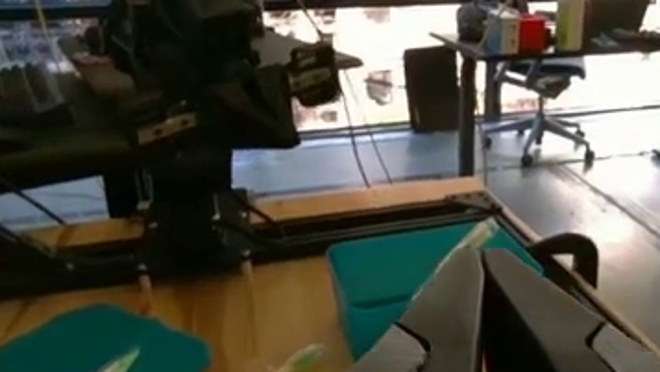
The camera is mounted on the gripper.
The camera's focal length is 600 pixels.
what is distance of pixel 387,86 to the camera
About 12.7 ft.
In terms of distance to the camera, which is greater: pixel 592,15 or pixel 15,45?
Pixel 15,45.
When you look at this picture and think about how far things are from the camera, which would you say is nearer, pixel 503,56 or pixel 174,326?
Pixel 174,326.
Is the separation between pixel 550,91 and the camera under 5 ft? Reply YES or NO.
NO.
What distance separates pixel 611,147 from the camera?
About 11.6 ft.
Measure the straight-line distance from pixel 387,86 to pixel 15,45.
About 6.9 ft.
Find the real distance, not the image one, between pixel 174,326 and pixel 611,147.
About 11.5 ft.
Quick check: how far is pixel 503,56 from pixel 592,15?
About 1.8 ft.
